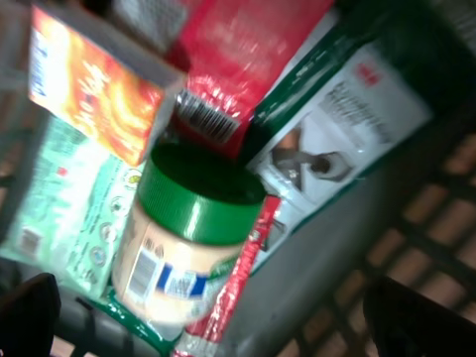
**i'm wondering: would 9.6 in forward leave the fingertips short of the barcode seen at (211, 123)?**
No.

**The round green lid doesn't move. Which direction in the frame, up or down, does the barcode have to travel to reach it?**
Down.

